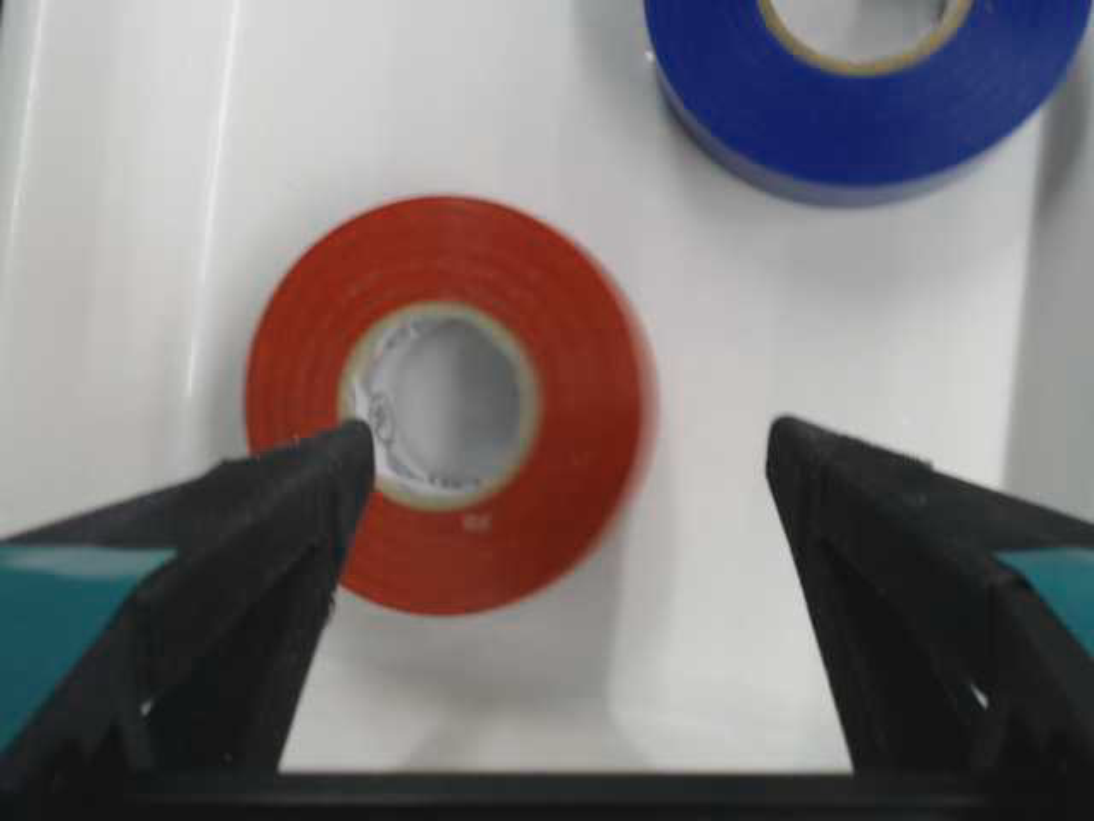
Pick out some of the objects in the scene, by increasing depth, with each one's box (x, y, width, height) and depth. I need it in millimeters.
- blue electrical tape roll: [646, 0, 445, 205]; 183 mm
- red electrical tape roll: [246, 197, 405, 417]; 190 mm

